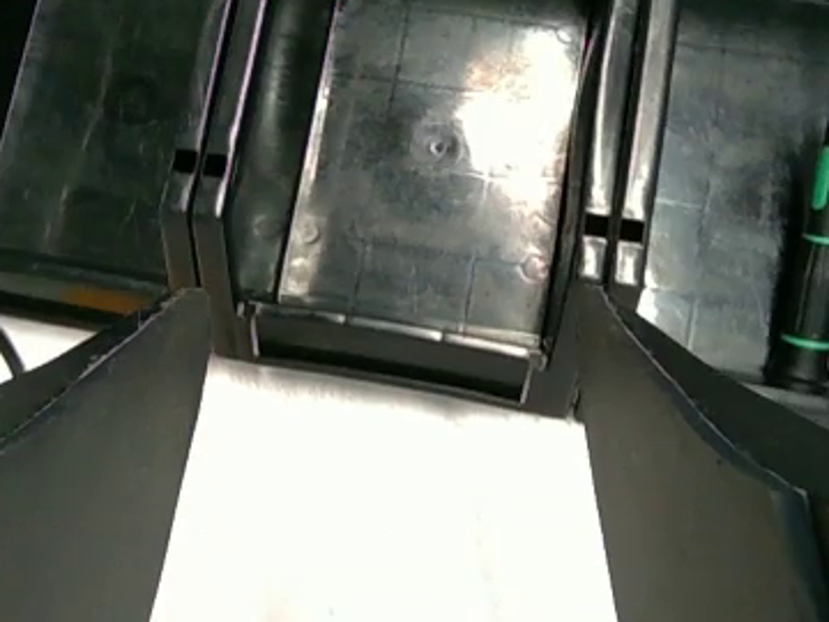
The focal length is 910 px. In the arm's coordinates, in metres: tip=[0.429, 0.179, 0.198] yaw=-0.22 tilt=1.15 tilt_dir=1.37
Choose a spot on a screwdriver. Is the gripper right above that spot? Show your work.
Screwdriver: pixel (804, 337)
Spot straight below the gripper: (426, 383)
Gap right in the image ~ 0.127 m
Gap up in the image ~ 0.016 m
Image right, in the arm's axes = (cos(yaw), sin(yaw)) = (cos(-0.22), sin(-0.22)) = (0.976, -0.218)
Image up, in the arm's axes = (-sin(yaw), cos(yaw)) = (0.218, 0.976)
Move = gap right * image right + gap up * image up = 0.127 * (0.976, -0.218) + 0.016 * (0.218, 0.976) = (0.127, -0.012) m
New position = tip + move = (0.429, 0.179) + (0.127, -0.012) = (0.556, 0.167) m
Distance to move = sqrt(0.127**2 + (-0.012)**2) = 0.128 m
Lined up (within 0.02 m)? 0.128 >= 0.02, so no
